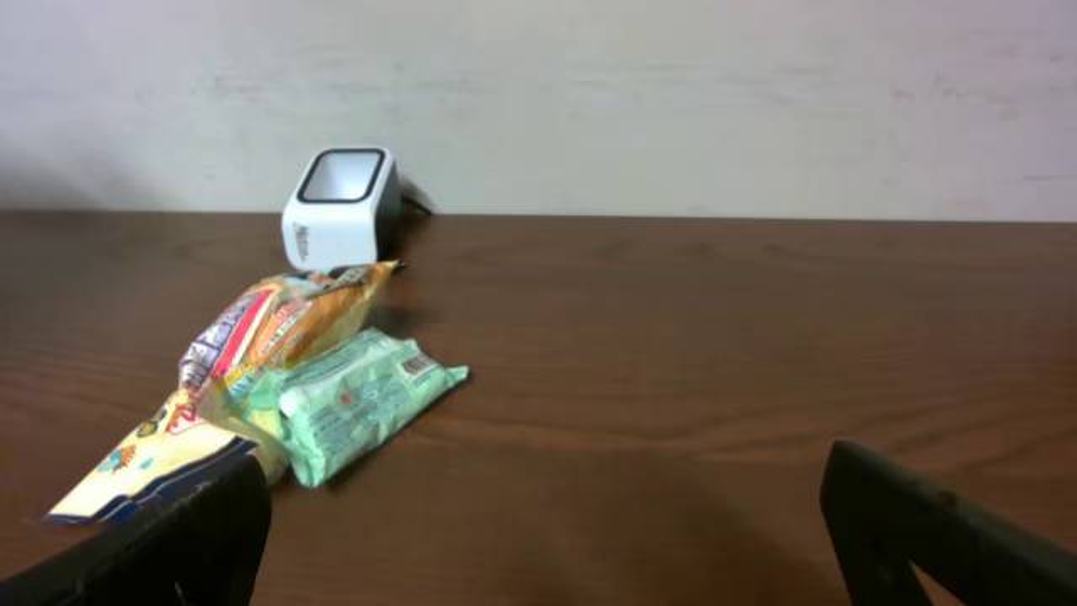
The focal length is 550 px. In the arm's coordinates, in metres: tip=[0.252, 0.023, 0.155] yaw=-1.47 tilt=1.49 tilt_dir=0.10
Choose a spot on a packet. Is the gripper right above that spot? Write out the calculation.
Packet: pixel (354, 394)
Spot straight below the gripper: below the image
Error right in the image ~ -0.109 m
Error up in the image ~ 0.182 m
Image right, in the arm's axes = (cos(yaw), sin(yaw)) = (cos(-1.47), sin(-1.47)) = (0.101, -0.995)
Image up, in the arm's axes = (-sin(yaw), cos(yaw)) = (0.995, 0.101)
Move = error right * image right + error up * image up = -0.109 * (0.101, -0.995) + 0.182 * (0.995, 0.101) = (0.170, 0.127) m
Target = tip + move = (0.252, 0.023) + (0.170, 0.127) = (0.422, 0.150) m
Distance to move = sqrt(0.170**2 + 0.127**2) = 0.212 m
Lined up (within 0.02 m)? 0.212 >= 0.02, so no
